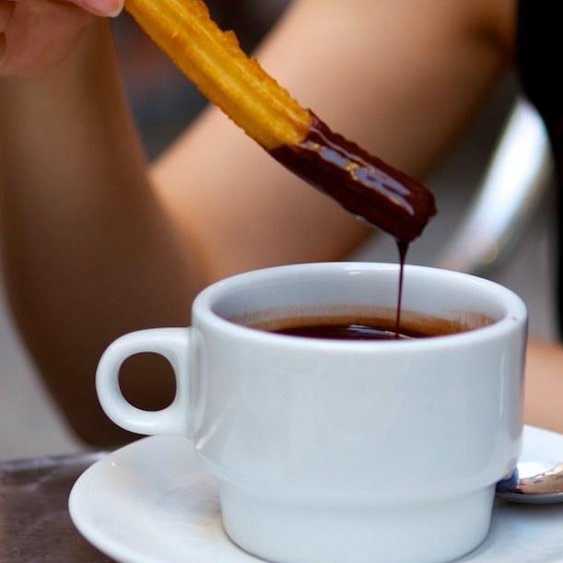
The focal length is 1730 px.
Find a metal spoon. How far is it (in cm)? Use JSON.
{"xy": [551, 483], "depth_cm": 46.2}
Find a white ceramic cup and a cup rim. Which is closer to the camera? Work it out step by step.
White ceramic cup: pixel (342, 414), depth ≈ 41.5 cm
Cup rim: pixel (359, 267), depth ≈ 48.9 cm
Compare the depths: 41.5 < 48.9
Closer: white ceramic cup
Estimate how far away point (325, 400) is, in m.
0.416
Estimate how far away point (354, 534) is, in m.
0.423
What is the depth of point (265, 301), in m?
0.478
